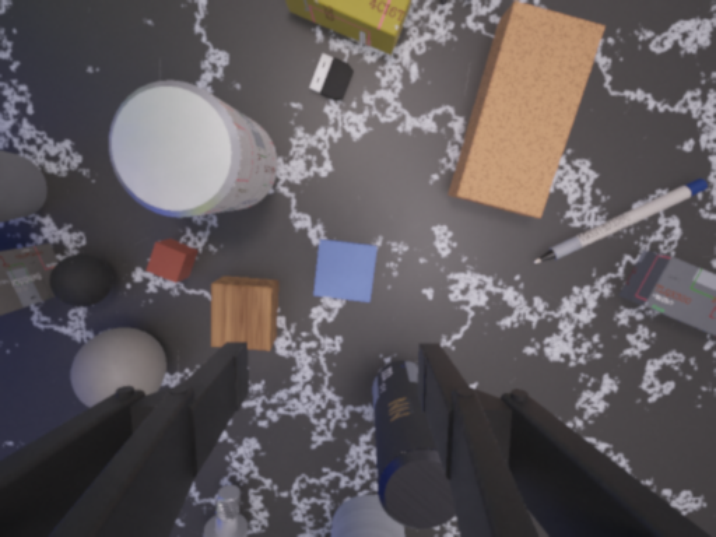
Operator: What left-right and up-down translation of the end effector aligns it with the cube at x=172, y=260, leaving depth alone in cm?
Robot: left: 13.7 cm, up: 1.8 cm
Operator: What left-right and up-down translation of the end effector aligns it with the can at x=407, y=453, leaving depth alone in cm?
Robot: right: 3.8 cm, down: 7.8 cm
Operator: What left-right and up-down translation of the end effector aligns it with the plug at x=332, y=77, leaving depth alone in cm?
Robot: left: 1.1 cm, up: 15.8 cm
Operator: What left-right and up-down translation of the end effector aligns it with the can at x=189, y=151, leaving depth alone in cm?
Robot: left: 8.3 cm, up: 9.2 cm
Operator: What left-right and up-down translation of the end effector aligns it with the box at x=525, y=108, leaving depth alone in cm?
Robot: right: 12.7 cm, up: 12.9 cm
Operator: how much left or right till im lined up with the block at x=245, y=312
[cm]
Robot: left: 8.0 cm
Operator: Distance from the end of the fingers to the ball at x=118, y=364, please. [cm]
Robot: roughly 22.2 cm
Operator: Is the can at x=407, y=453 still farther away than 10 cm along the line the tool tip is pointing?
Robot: no
